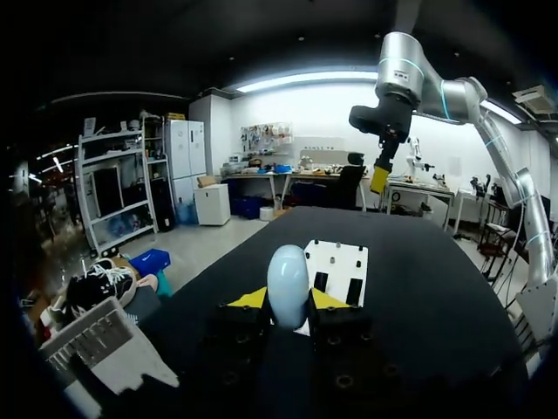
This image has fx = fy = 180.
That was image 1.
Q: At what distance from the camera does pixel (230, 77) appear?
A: 2.63 m
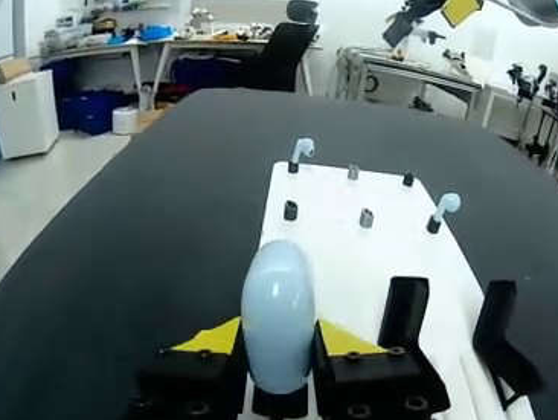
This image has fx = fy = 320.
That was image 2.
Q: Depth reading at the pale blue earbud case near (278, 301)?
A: 0.09 m
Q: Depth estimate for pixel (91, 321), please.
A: 0.16 m
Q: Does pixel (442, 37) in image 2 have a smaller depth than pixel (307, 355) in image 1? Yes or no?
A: no
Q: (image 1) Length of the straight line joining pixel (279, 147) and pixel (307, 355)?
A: 3.52 m
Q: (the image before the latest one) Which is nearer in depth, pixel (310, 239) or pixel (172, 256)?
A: pixel (310, 239)
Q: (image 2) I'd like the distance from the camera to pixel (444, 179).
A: 0.36 m
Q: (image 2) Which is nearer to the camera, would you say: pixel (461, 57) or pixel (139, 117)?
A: pixel (461, 57)
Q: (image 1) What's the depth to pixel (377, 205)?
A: 2.98 m
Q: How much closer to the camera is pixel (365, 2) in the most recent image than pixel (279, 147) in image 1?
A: 0.92 m
